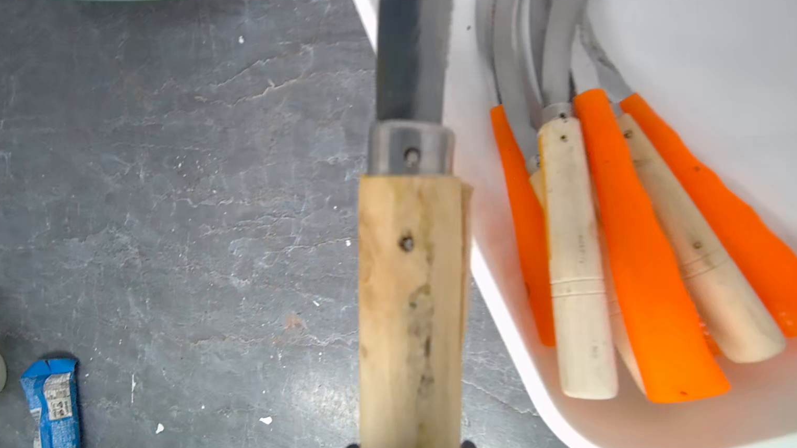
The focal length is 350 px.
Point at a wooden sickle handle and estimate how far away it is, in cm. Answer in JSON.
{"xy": [413, 210], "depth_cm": 6.2}
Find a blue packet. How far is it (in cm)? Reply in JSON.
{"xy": [48, 382], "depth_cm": 33.7}
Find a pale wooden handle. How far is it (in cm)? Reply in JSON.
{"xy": [744, 330], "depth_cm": 16.3}
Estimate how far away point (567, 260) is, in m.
0.168
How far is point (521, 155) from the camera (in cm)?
21.7
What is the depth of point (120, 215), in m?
0.323
